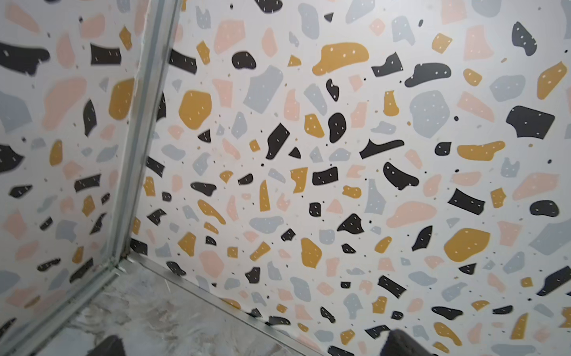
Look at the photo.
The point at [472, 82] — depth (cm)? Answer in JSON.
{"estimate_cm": 39.8}
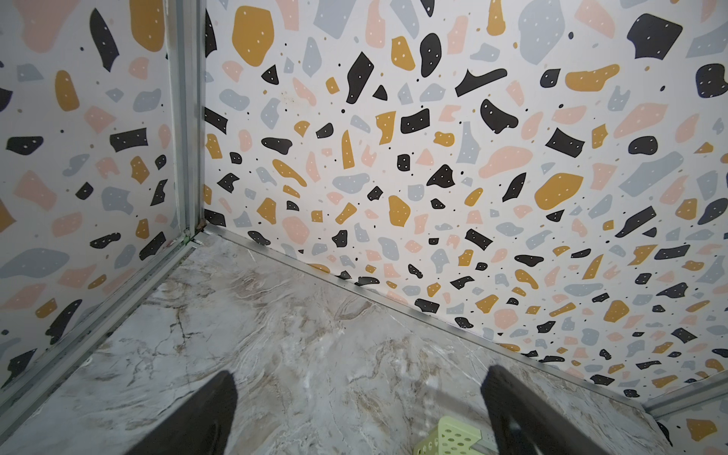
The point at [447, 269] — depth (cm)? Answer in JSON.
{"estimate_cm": 52.0}
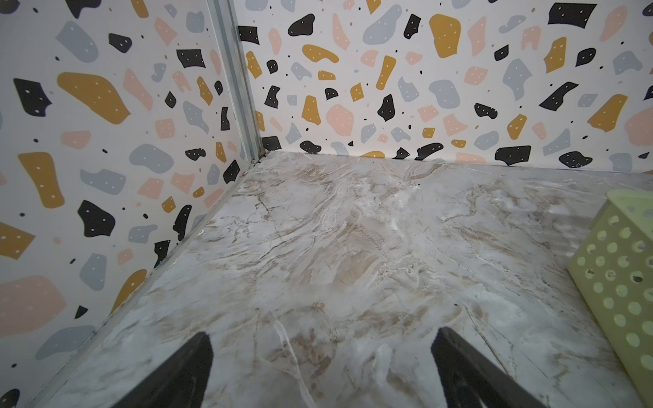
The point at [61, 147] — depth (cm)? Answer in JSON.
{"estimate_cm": 22.7}
